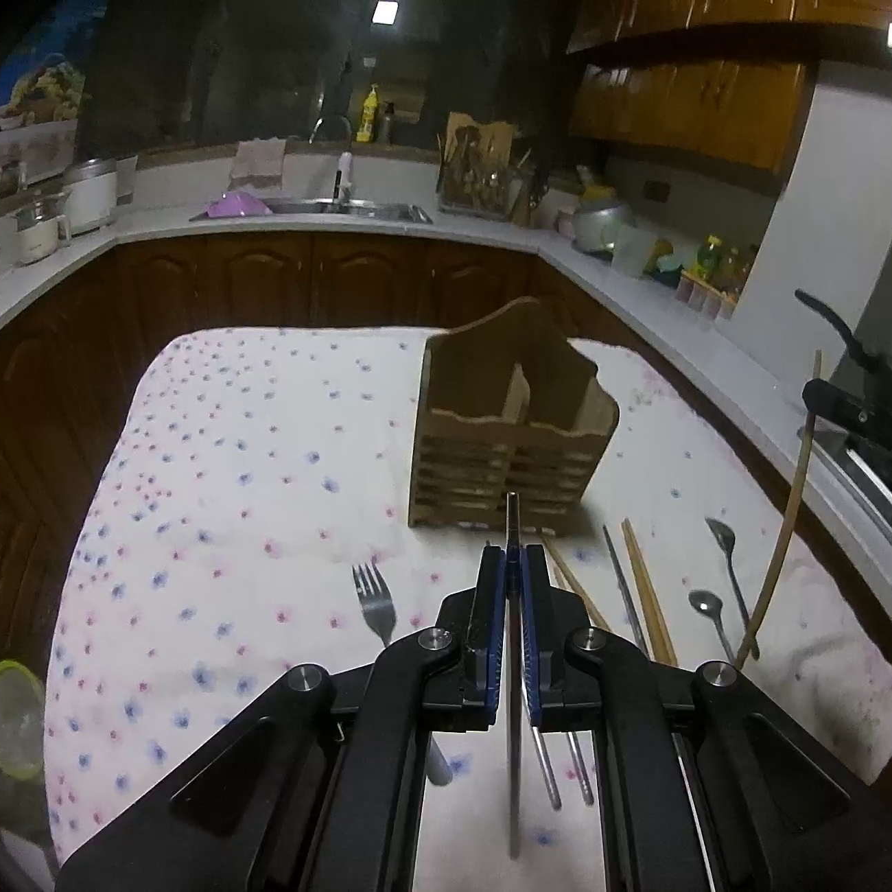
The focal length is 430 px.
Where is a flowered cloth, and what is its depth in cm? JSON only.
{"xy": [259, 468], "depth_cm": 34.6}
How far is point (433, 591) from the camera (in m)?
0.306
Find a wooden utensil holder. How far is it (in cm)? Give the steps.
Location: (514, 413)
Edge pixels: (417, 408), (618, 420)
Apparent size = √((618 - 417)² + (420 - 408)²) = 201 px
Real size ≈ 14.7 cm
Distance from the camera = focal length · real size / apparent size = 430 · 14.7 / 201 = 31.4 cm
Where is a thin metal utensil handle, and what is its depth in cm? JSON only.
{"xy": [625, 593], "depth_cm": 34.6}
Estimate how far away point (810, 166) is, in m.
0.637
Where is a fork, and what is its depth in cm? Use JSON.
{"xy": [374, 593], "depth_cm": 28.9}
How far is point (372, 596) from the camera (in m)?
0.285
